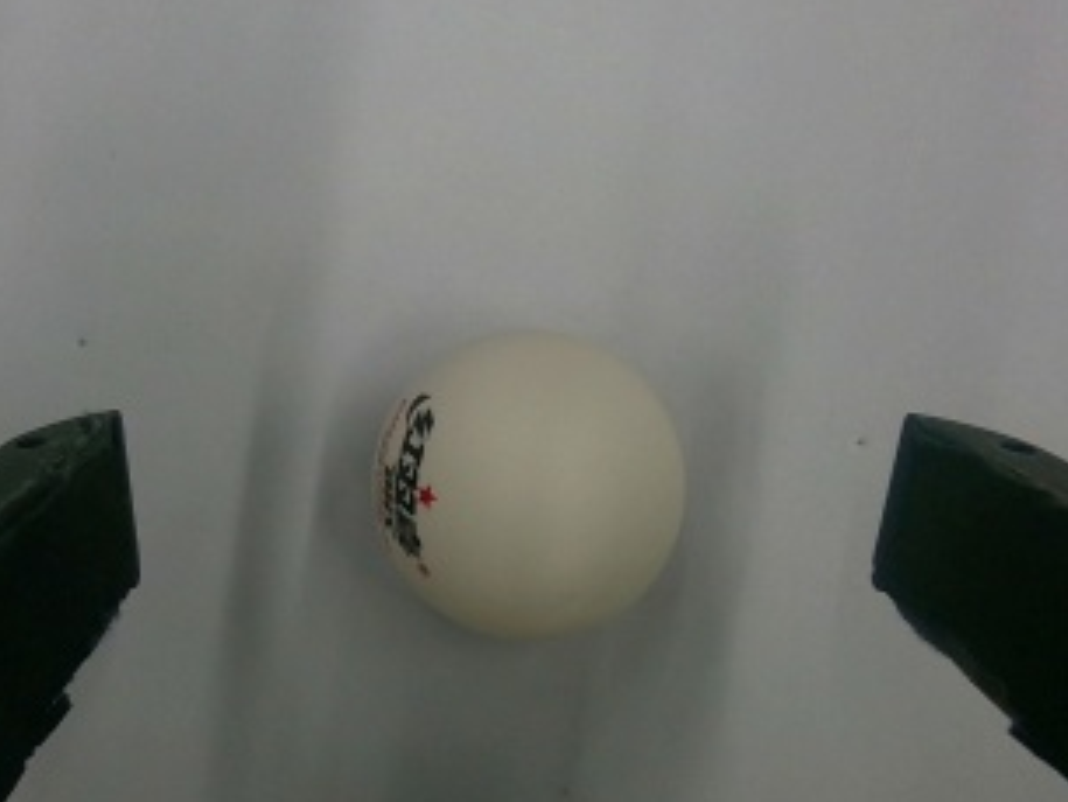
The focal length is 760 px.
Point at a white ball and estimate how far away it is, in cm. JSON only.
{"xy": [526, 453], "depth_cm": 8.5}
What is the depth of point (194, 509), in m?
0.12
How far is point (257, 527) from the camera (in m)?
0.12
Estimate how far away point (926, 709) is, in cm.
12.0
